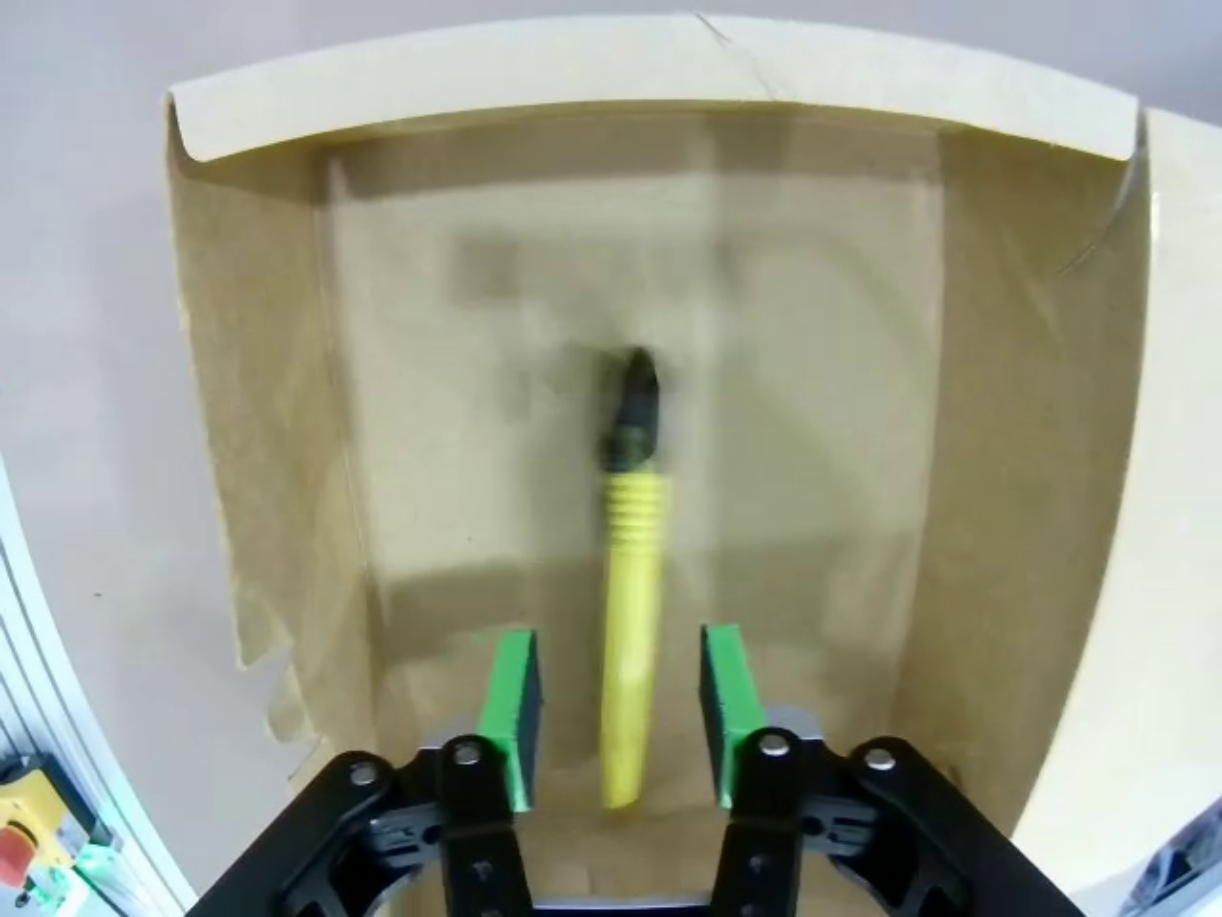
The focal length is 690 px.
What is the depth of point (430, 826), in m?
0.098
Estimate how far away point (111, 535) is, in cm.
19.1
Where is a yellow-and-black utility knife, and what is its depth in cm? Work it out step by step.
Pixel: (631, 575)
Endpoints: (605, 578), (662, 579)
Apparent span = sqrt((662 - 605)^2 + (579 - 578)^2) = 57 px
Actual span ≈ 1.6 cm
Distance = focal length * actual span / apparent span = 690 * 1.6 / 57 = 19.4 cm
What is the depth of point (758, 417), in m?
0.200
